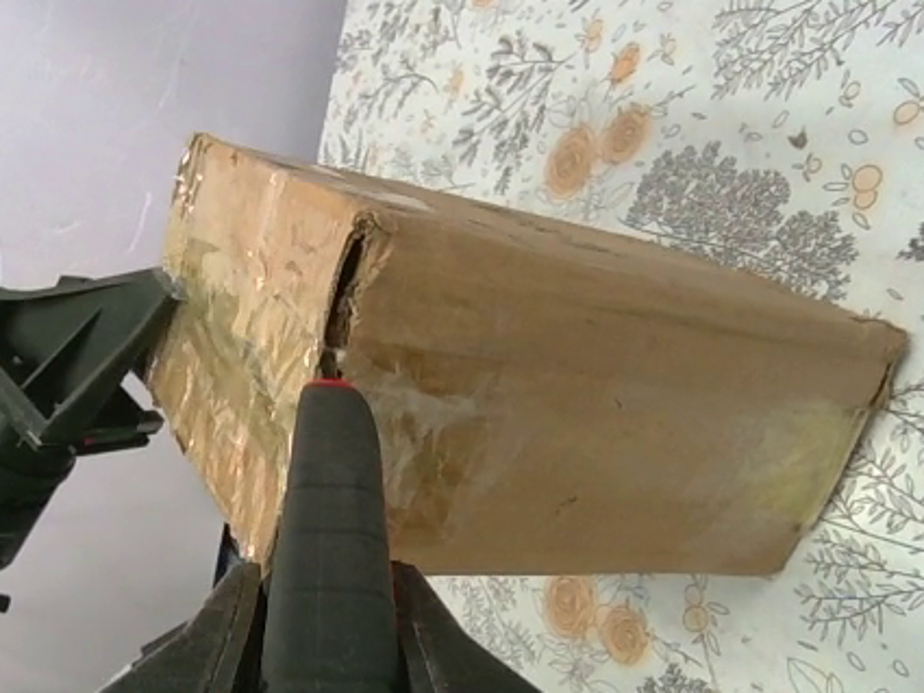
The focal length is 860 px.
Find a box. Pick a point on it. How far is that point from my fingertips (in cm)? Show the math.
Where the fingertips would meet: pixel (329, 580), depth ≈ 14.9 cm
Box: pixel (601, 400), depth ≈ 24.2 cm
Ahead = object depth − fingertip depth = 24.2 − 14.9 = 9.3 cm
Right of the fingertips ≈ 7.6 cm
Down from the fingertips ≈ -3.9 cm
Straight-line distance = √(ahead² + right² + down²) = √(9.3² + 7.6² + (-3.9)²) = 12.6 cm
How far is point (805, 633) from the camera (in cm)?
32.0
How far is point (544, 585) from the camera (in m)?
0.455
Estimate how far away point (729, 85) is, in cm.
37.4
